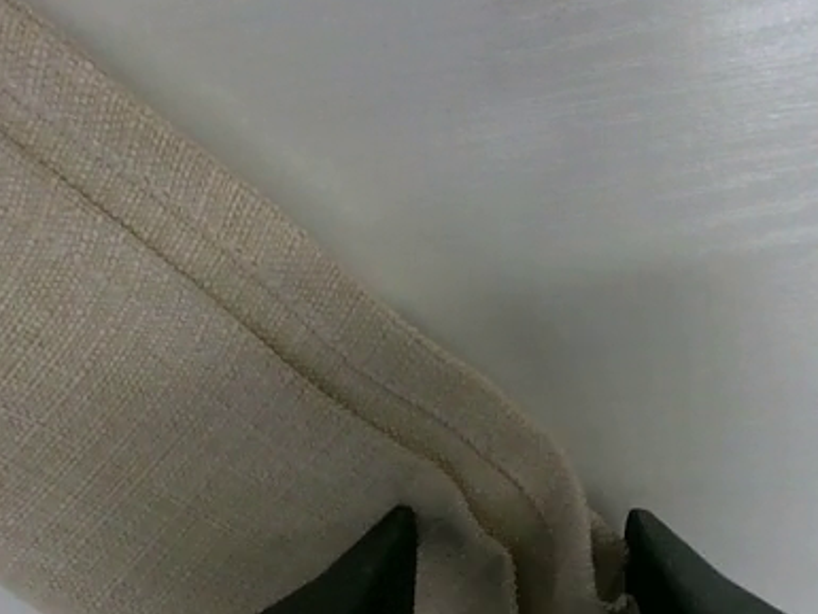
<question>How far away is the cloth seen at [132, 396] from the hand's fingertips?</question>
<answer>2.7 inches</answer>
